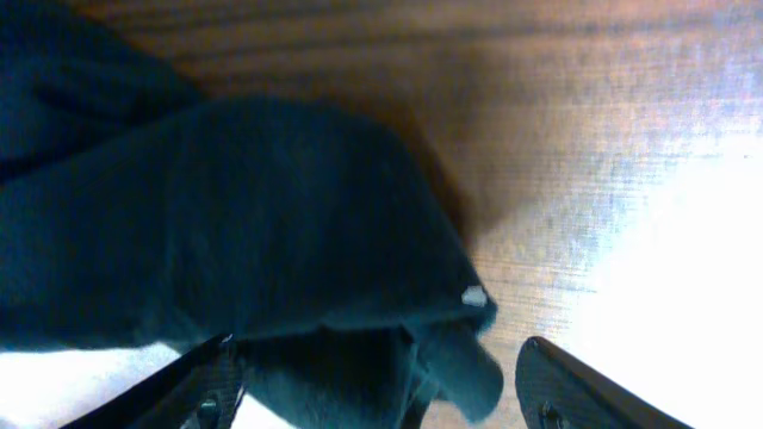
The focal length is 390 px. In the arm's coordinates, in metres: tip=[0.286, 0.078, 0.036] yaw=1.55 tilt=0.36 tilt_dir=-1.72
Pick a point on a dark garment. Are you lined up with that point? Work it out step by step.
Dark garment: at (258, 186)
Spot straight below the gripper: (425, 266)
Gap right in the image ≈ -0.042 m
Gap up in the image ≈ 0.033 m
Image right, in the arm's axes = (cos(yaw), sin(yaw)) = (cos(1.55), sin(1.55)) = (0.021, 1.000)
Image up, in the arm's axes = (-sin(yaw), cos(yaw)) = (-1.000, 0.021)
Move = gap right × image right + gap up × image up = -0.042 × (0.021, 1.000) + 0.033 × (-1.000, 0.021) = (-0.034, -0.041) m
New position = tip + move = (0.286, 0.078) + (-0.034, -0.041) = (0.252, 0.037) m
Distance to move = √((-0.034)² + (-0.041)²) = 0.053 m
Lined up (within 0.02 m)? 0.053 ≥ 0.02, so no
